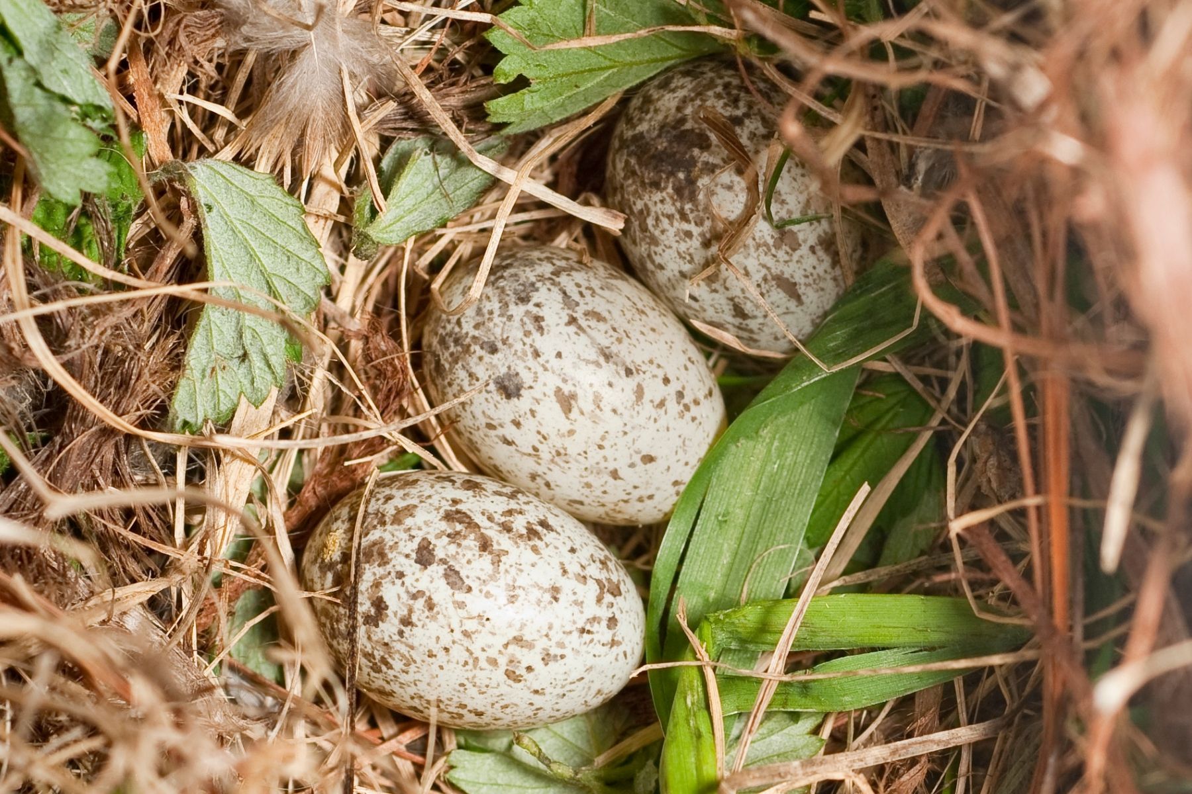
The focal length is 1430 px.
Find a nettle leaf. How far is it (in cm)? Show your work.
Position in the image: (259, 264)
Edges: (226, 419), (259, 174)
Span in the image = sqrt((259 - 226)**2 + (419 - 174)**2) = 247 px
Physical span ~ 1.5 cm
Depth = focal length * physical span / span in the image = 1430 * 1.5 / 247 = 8.7 cm
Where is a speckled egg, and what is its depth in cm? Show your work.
Position in the image: (475, 603)
Edges: (308, 545), (639, 658)
Span in the image = sqrt((639 - 308)**2 + (658 - 545)**2) = 350 px
Physical span ~ 2.1 cm
Depth = focal length * physical span / span in the image = 1430 * 2.1 / 350 = 8.6 cm
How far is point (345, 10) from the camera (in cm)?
8.3
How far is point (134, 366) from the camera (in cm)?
8.3
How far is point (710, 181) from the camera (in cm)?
8.7
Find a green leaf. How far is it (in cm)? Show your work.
Position in the image: (768, 473)
Edges: (653, 694), (896, 266)
Span in the image = sqrt((896 - 653)**2 + (694 - 266)**2) = 492 px
Physical span ~ 3.1 cm
Depth = focal length * physical span / span in the image = 1430 * 3.1 / 492 = 9.0 cm
